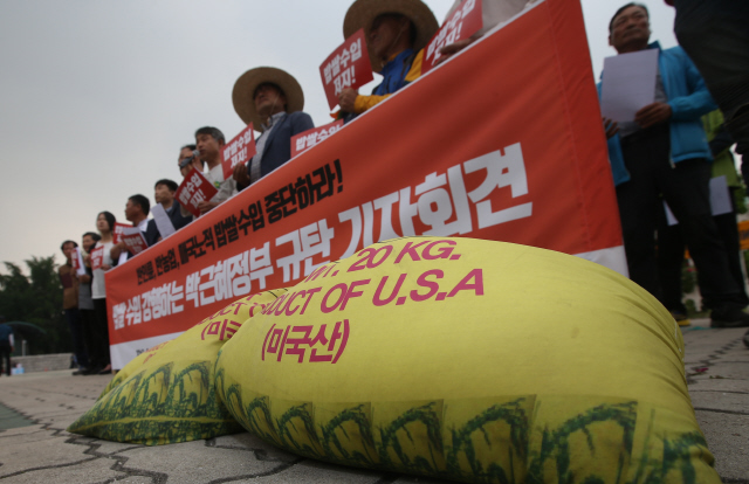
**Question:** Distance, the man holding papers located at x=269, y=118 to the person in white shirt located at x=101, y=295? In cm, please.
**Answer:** Approximately 237.2 centimeters.

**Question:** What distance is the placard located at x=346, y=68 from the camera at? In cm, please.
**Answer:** Roughly 219.6 centimeters from the viewpoint.

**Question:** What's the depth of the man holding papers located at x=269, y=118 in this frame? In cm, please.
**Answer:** Somewhere near 280.3 centimeters.

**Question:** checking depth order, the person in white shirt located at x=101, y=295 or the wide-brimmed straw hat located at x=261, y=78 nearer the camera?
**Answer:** The wide-brimmed straw hat.

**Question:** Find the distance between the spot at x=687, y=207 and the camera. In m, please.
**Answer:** Looks like 2.146 meters.

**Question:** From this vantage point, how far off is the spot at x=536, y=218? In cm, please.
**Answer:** It's about 136.2 centimeters away.

